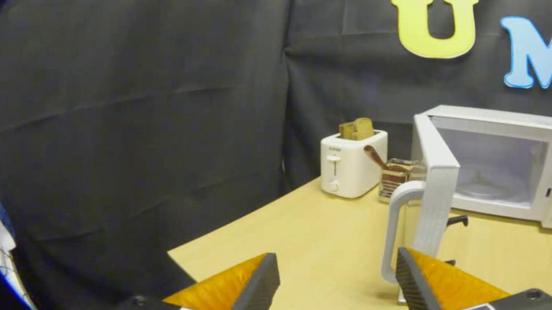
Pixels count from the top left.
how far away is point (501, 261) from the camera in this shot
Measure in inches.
roughly 11.4 in
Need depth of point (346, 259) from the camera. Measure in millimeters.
roughly 434 mm
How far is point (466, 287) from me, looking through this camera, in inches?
roughly 2.8 in
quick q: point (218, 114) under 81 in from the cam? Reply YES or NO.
YES
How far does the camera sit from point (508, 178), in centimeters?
roughly 46.7 cm
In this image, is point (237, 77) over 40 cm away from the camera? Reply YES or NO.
YES
